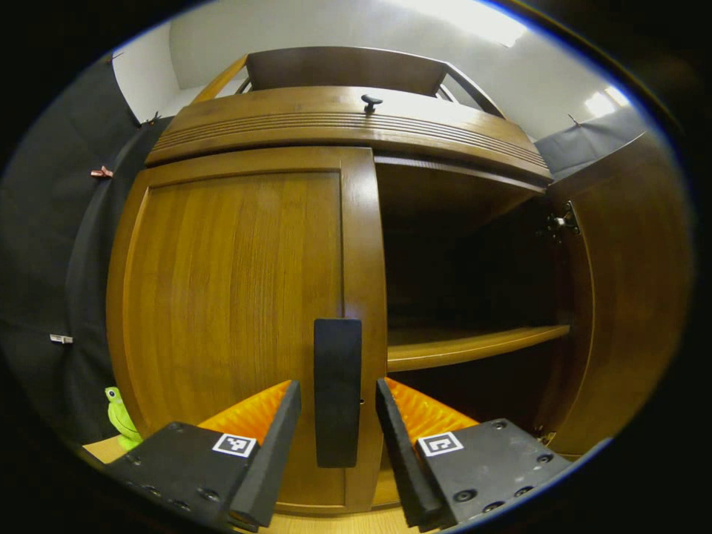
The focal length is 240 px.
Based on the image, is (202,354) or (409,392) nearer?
(409,392)

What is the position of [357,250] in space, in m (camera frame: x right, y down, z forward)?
(0.001, -0.014, 0.180)

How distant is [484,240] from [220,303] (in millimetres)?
474

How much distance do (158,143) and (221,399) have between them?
34.8cm

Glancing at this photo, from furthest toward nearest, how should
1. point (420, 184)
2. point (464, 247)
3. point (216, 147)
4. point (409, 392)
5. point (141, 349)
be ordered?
point (464, 247)
point (420, 184)
point (216, 147)
point (141, 349)
point (409, 392)

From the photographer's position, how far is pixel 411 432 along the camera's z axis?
2.97 inches

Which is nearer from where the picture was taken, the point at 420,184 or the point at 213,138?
the point at 213,138

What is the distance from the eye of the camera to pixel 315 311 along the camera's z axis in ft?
0.554

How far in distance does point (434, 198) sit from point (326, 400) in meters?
0.299

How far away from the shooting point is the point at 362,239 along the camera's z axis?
182mm

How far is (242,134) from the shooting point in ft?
0.641

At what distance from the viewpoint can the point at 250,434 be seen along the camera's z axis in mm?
71

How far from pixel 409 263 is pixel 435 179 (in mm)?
300

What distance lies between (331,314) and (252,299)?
61 millimetres

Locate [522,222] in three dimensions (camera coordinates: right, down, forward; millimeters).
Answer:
(283, -84, 324)

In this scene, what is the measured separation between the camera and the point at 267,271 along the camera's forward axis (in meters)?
0.171

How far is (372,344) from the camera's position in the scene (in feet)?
0.543

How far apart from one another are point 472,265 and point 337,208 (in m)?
0.408

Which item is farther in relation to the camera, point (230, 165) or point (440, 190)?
point (440, 190)

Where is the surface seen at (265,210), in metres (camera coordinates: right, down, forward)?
(-0.073, -0.054, 0.180)

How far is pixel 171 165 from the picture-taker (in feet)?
0.582

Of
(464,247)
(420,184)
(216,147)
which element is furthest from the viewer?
(464,247)

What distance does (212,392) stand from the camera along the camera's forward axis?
148 millimetres
